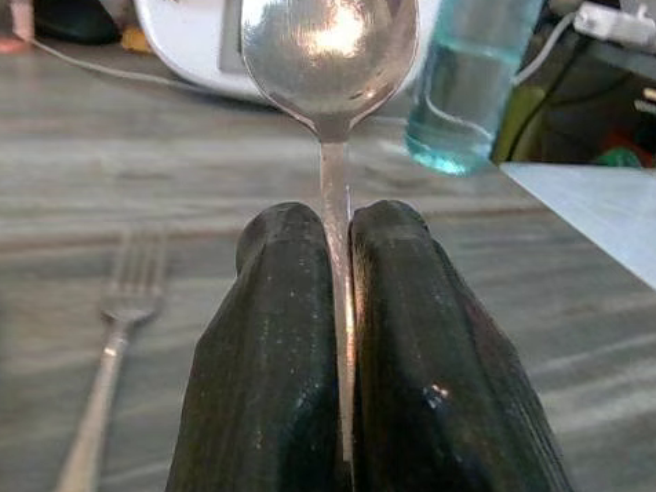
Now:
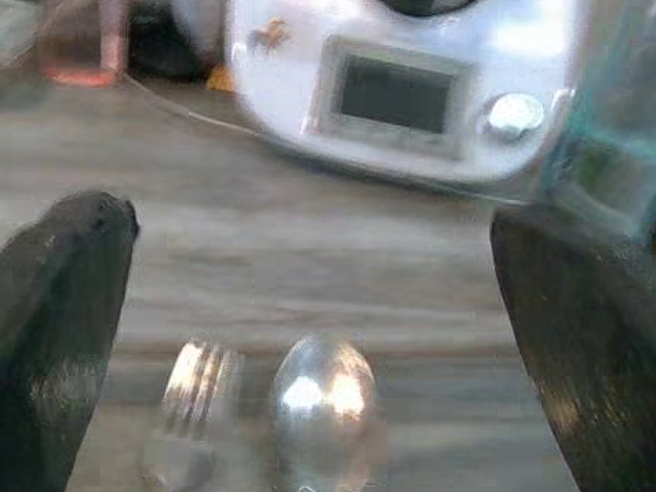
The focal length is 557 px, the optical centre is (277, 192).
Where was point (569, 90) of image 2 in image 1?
[432, 14]
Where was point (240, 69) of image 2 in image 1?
[147, 20]
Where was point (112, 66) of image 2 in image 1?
[23, 34]
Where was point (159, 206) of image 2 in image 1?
[86, 141]
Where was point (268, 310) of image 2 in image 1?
[192, 207]
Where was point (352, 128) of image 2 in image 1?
hidden
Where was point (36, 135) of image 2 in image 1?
out of view
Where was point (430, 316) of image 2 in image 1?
hidden
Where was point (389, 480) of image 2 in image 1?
hidden
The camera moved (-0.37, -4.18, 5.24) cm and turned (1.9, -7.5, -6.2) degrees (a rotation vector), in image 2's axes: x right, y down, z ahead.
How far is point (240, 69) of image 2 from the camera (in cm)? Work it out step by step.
In image 1: (147, 20)
Lens distortion: small
Without the rotation = (147, 20) rotated by (-1.9, 7.5, 6.2) degrees = (240, 34)
Shift in y = 34 − 69 = -35 px
Pixels from centre = 34 − 192 = -158 px
Depth = (focal length × move down − pixels from centre × move ahead) ÷ shift = (557 × (-4.18) − (-158) × 5.24) ÷ (-35) = (-2328.26 − (-827.92)) ÷ (-35) = -1500.34 ÷ (-35) = 42.9 cm
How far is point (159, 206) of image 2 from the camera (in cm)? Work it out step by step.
In image 1: (86, 141)
Lens distortion: small
Without the rotation = (86, 141) rotated by (-1.9, 7.5, 6.2) degrees = (170, 145)
Shift in y = 145 − 206 = -61 px
Pixels from centre = 145 − 192 = -47 px
Depth = (focal length × move down − pixels from centre × move ahead) ÷ shift = (557 × (-4.18) − (-47) × 5.24) ÷ (-61) = (-2328.26 − (-246.28)) ÷ (-61) = -2081.98 ÷ (-61) = 34.1 cm
